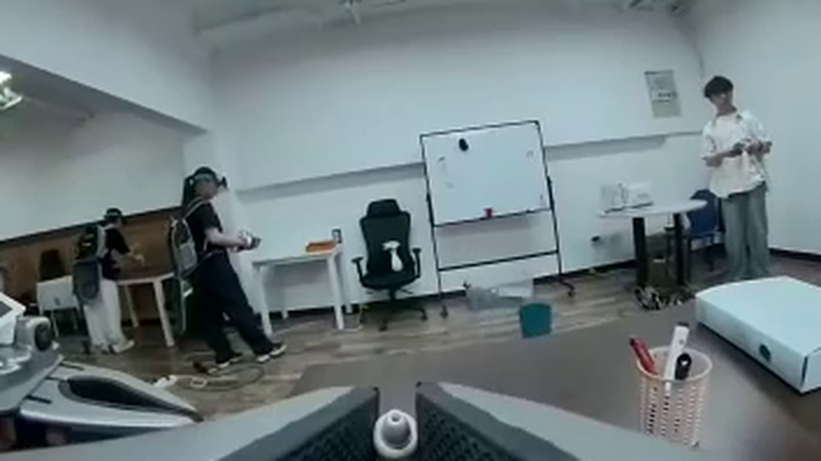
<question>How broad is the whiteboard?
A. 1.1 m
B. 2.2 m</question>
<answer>A.</answer>
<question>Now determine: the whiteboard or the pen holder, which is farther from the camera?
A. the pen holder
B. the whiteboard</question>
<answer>B.</answer>
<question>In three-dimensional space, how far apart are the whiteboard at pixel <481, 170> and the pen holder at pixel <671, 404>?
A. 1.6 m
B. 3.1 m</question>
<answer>B.</answer>
